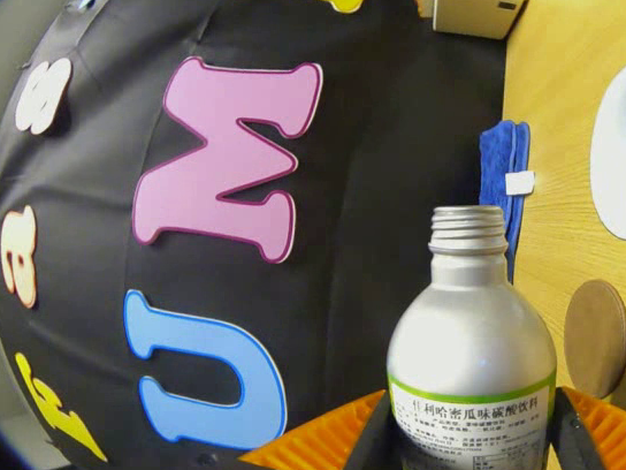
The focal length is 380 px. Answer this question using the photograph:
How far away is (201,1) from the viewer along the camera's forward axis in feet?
1.976

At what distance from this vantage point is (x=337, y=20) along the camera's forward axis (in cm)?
54.2

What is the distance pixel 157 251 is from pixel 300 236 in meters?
0.251

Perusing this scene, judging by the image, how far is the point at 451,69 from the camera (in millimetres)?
507

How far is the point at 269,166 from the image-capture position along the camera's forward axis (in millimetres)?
528

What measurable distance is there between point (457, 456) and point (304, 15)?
69.3 centimetres

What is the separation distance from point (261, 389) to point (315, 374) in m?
0.093

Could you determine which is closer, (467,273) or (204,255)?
(467,273)

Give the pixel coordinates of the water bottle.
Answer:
(471, 379)

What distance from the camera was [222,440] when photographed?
1.743 ft

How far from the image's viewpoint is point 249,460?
89mm

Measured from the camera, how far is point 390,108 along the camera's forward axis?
0.517m

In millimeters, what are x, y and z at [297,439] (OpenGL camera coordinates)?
(-12, -70, -100)

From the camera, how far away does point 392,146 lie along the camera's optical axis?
51.1 cm

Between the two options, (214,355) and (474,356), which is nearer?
(474,356)

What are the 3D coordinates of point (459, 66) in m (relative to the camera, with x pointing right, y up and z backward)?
(0.213, 0.314, -0.505)

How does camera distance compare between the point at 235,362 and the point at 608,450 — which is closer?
the point at 608,450

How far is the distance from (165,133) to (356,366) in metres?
0.512
